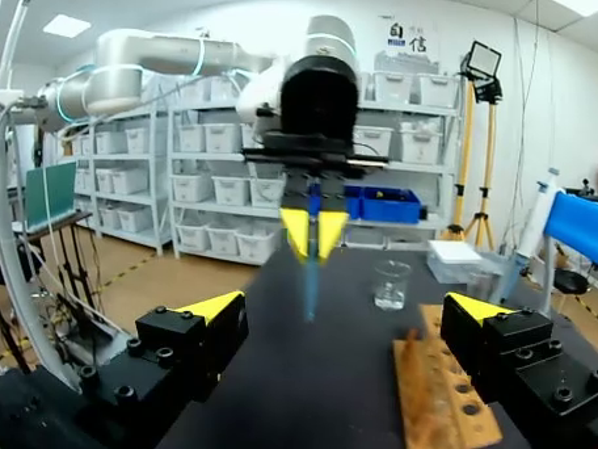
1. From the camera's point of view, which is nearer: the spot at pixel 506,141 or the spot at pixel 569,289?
Pretty sure it's the spot at pixel 569,289.
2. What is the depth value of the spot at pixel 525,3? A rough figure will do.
Estimated at 123 centimeters.
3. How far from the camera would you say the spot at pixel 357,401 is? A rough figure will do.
30 centimeters.
